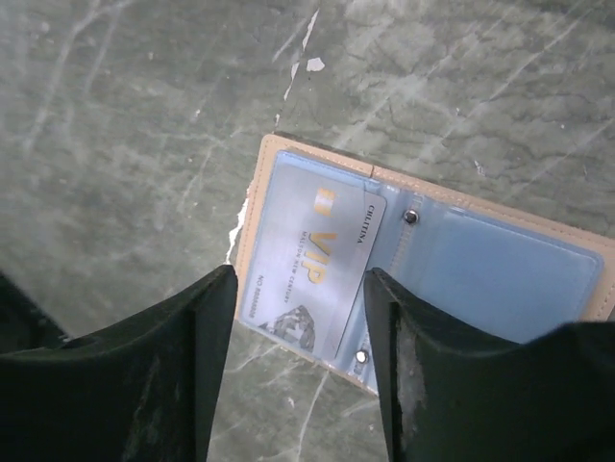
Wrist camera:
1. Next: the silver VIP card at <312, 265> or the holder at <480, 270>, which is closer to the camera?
The holder
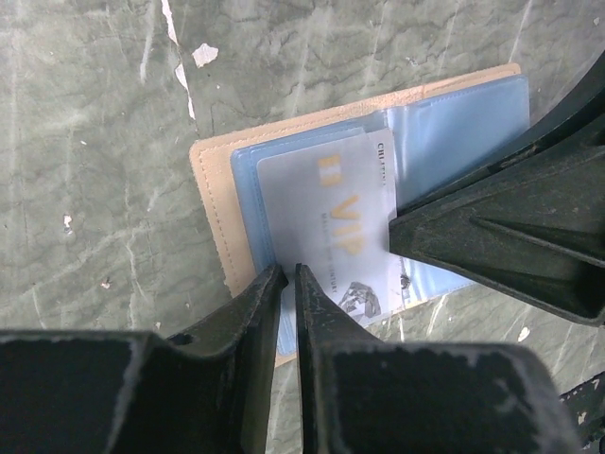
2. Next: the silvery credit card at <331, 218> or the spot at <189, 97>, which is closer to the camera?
The spot at <189, 97>
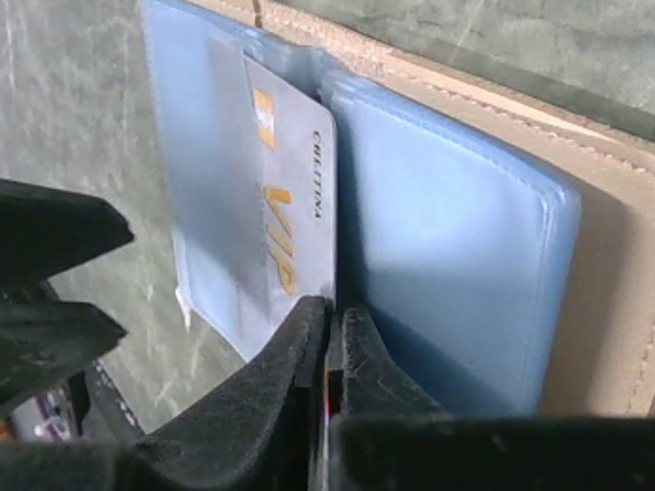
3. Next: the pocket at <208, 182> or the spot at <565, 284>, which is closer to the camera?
The spot at <565, 284>
